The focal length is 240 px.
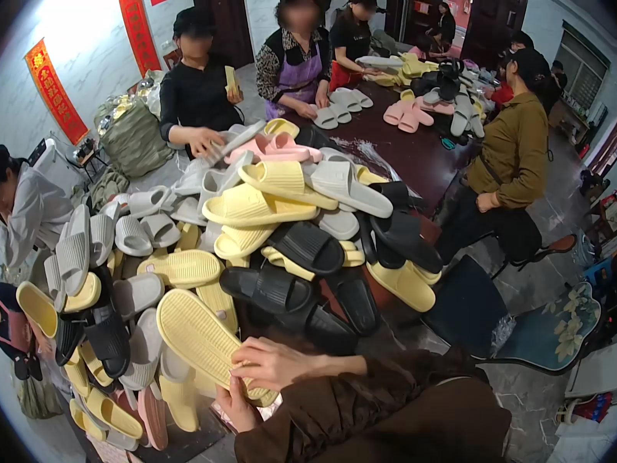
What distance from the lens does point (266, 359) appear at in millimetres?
313

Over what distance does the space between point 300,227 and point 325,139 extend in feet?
1.55

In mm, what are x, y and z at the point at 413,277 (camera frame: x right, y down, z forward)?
(307, 135, 639)

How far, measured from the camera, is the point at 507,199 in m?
0.62

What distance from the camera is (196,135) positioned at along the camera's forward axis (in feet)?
1.95

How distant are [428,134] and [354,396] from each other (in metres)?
1.48

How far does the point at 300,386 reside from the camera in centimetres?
26.0

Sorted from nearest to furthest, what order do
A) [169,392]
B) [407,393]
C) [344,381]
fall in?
[407,393], [344,381], [169,392]

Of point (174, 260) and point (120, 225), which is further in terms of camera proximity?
point (174, 260)

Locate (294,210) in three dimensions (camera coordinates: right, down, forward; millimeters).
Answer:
(-34, -50, 554)

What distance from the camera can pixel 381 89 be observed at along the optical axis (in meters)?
1.54

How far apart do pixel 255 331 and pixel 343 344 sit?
0.26 metres

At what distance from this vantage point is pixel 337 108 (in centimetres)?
123.5

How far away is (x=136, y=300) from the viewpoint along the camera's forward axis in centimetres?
47.4

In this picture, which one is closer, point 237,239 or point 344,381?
point 344,381

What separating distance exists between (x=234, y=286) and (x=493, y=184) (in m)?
1.04

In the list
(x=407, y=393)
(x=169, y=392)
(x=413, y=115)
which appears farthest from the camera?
(x=413, y=115)

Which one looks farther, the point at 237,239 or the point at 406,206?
the point at 406,206

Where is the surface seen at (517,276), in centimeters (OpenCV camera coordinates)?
(176.6, 38.8, 139.4)

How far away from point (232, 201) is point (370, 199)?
14.00 inches

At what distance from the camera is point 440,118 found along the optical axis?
117.9 cm

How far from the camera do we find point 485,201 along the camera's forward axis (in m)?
0.75

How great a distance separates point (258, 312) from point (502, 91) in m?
2.22
